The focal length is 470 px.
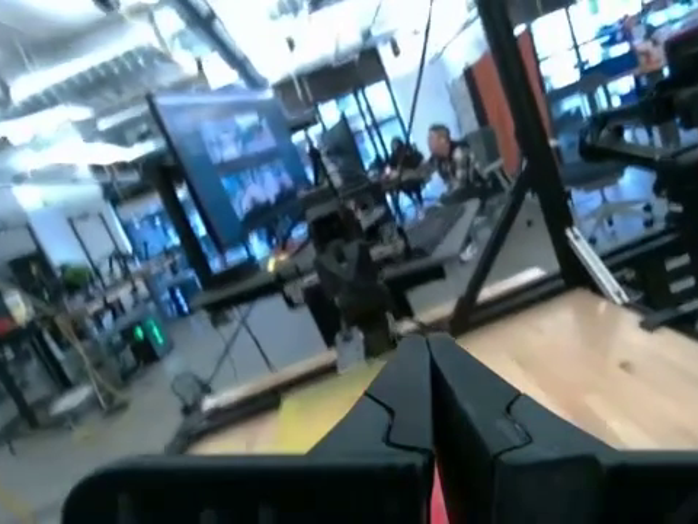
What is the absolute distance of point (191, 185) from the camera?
1195 mm

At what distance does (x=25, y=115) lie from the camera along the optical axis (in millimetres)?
4504

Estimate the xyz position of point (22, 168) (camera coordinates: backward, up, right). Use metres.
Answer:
(-4.987, 0.957, -3.322)

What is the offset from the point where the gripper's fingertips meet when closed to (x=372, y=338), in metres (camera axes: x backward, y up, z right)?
(-0.657, -0.104, 0.023)

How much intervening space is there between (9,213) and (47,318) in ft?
4.968

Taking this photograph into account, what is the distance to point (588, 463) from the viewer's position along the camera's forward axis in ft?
0.122

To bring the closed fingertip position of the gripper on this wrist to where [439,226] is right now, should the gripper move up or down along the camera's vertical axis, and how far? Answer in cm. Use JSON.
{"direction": "up", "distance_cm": 11.8}

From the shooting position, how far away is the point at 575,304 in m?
0.710

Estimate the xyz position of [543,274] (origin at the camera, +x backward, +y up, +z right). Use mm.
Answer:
(-842, -23, 357)

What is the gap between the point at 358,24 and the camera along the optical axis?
15.857 feet

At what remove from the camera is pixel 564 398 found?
0.512 m

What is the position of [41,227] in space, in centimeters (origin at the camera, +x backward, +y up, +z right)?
(-500.6, 35.0, -315.1)

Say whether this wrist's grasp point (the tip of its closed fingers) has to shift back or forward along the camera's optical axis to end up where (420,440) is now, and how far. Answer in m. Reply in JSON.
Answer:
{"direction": "back", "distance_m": 0.047}

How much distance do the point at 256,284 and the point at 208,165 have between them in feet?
1.112

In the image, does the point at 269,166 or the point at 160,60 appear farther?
the point at 160,60

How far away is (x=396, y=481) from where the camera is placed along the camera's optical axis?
35 mm

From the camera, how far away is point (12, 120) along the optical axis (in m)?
4.486

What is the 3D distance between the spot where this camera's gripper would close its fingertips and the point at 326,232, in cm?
54.1

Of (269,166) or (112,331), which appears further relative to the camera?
(112,331)

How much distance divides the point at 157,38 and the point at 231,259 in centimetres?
368.1

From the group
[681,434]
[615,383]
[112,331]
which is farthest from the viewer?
[112,331]

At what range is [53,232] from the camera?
5058 mm

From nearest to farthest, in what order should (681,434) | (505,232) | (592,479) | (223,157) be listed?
(592,479)
(681,434)
(505,232)
(223,157)

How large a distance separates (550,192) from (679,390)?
37.9cm

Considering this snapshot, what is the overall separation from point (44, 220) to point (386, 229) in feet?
17.767

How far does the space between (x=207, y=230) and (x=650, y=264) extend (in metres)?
0.989

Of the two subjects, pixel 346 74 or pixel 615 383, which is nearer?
pixel 615 383
